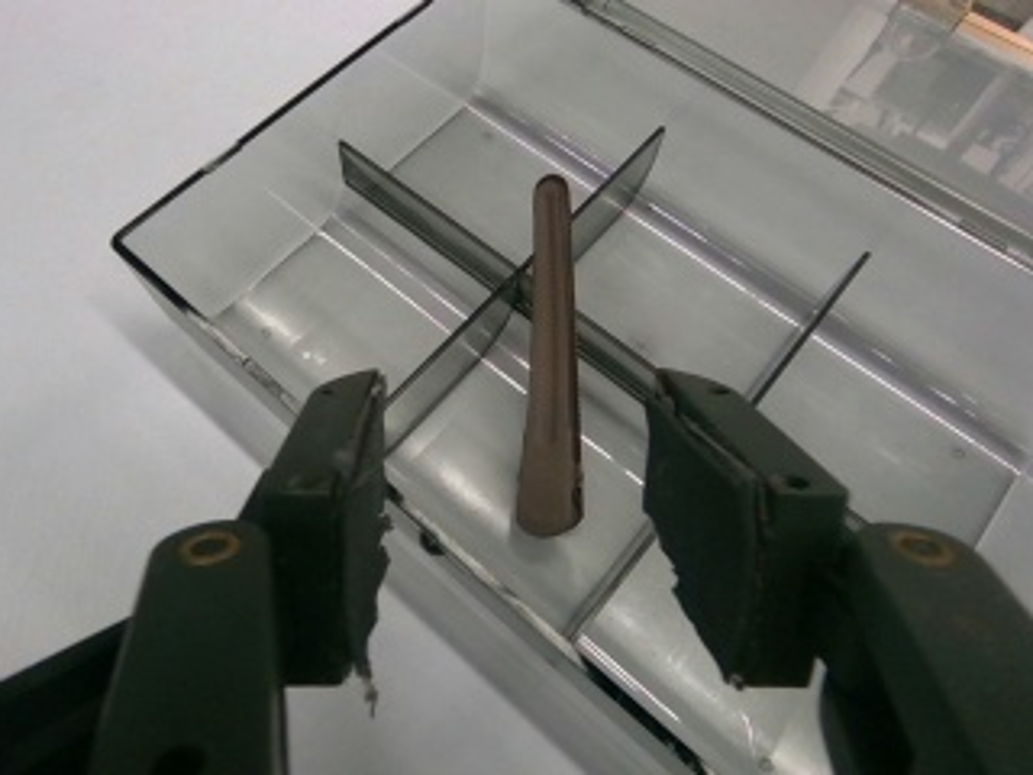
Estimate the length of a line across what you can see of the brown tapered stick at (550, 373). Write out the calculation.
Real size: about 8.1 cm
Edge pixels: (550, 175), (550, 534)
Size in the image = 534 - 175 = 359 px
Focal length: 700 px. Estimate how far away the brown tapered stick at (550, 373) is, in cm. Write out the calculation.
Depth = focal length * real size / size in the image = 700 * 8.1 / 359 = 15.8 cm
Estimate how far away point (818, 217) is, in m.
0.200
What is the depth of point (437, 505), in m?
0.166
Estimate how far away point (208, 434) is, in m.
0.174
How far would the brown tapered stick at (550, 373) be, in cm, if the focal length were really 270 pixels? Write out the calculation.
Depth = focal length * real size / size in the image = 270 * 8.1 / 359 = 6.1 cm
